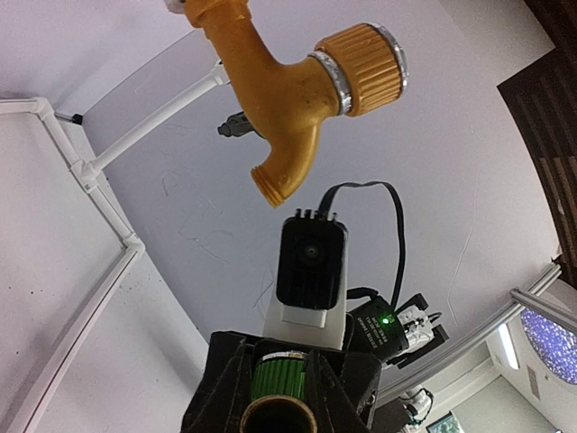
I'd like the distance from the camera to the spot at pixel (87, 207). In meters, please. Its depth is about 0.534 m.
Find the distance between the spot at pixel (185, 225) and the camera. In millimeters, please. I'd say 688 mm.
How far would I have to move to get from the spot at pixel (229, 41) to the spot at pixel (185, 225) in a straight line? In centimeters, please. 62.3 cm or so.
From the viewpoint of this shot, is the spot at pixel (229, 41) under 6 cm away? no
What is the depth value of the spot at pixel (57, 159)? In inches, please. It's 19.7 in away.
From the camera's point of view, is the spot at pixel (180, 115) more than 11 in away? yes
